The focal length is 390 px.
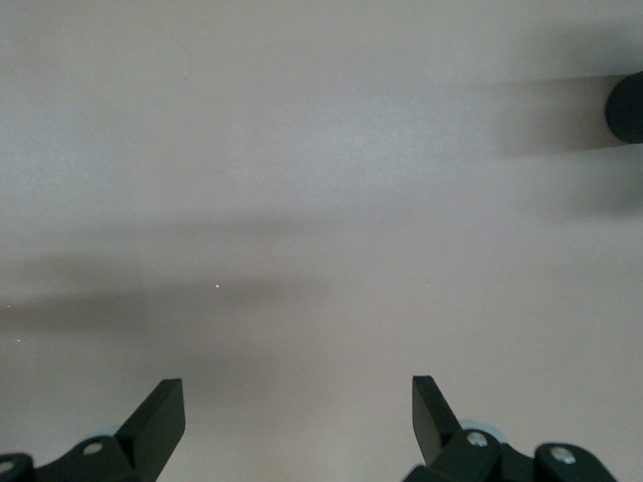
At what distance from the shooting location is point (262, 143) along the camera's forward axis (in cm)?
53.5

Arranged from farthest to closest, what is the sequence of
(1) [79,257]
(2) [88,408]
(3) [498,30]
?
(2) [88,408], (1) [79,257], (3) [498,30]

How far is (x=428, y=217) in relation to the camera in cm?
55.5

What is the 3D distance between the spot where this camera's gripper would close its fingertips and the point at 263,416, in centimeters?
49.2

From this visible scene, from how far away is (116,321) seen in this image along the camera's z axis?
1.879 feet

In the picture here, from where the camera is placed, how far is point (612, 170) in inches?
21.50

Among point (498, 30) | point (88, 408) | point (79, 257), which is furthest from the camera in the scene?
point (88, 408)

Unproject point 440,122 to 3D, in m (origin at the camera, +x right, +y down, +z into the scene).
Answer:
(0.160, -0.166, 0.534)

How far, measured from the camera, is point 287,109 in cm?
52.8

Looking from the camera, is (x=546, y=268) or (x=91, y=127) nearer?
(x=91, y=127)

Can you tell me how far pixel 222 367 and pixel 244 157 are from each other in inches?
12.35

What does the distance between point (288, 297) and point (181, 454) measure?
0.310 metres

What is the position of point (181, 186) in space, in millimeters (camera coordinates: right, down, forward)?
(-200, -79, 543)

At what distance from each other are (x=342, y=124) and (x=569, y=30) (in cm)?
32.8

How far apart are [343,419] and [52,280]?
480 millimetres

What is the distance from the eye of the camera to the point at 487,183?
54.8cm

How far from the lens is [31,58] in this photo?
511 mm

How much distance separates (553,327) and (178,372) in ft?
1.876

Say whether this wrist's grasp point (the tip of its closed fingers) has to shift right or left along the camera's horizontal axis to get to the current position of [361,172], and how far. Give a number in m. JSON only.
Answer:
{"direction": "right", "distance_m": 0.063}

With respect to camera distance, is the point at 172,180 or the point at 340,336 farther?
the point at 340,336

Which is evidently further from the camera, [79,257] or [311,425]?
[311,425]

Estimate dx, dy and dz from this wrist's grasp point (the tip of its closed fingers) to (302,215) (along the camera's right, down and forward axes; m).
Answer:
(-0.019, -0.098, 0.388)

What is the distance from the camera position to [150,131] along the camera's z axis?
53.0 centimetres

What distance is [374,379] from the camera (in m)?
0.594

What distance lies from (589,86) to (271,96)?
0.435 metres

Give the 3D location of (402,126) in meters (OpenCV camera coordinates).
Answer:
(0.108, -0.160, 0.534)

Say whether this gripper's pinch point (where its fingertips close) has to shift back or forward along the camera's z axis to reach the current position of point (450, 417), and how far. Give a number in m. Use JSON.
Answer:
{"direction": "back", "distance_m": 0.045}
